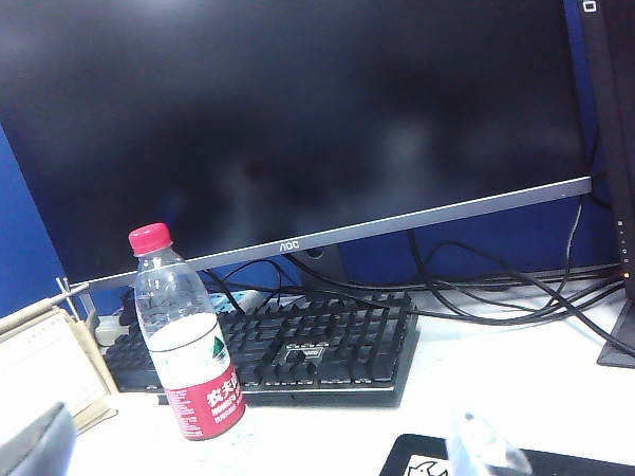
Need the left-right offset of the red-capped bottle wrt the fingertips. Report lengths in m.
left 0.103 m

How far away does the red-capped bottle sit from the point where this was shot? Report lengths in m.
0.403 m

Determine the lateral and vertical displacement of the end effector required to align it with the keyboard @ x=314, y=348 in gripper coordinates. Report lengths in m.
right 0.015 m, down 0.306 m

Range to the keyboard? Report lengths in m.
0.517 m

